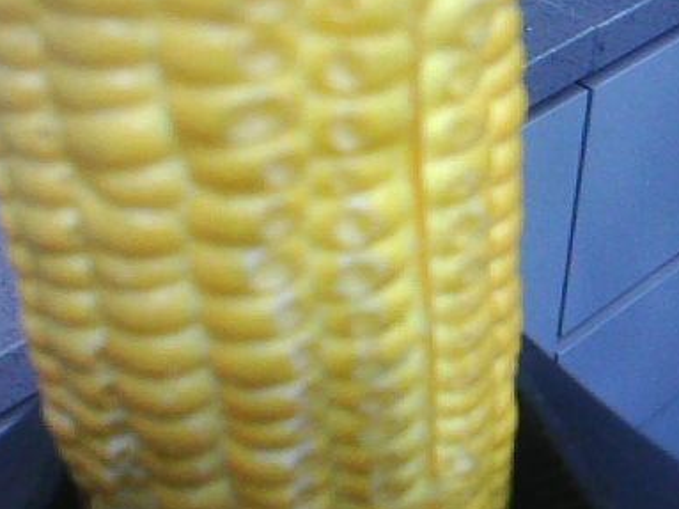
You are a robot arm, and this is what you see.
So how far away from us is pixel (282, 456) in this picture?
about 8.3 cm

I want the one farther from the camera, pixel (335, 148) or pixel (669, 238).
pixel (669, 238)

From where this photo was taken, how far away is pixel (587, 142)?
about 76.4 cm

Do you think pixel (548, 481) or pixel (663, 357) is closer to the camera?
pixel (548, 481)

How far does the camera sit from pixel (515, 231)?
about 8.8 cm

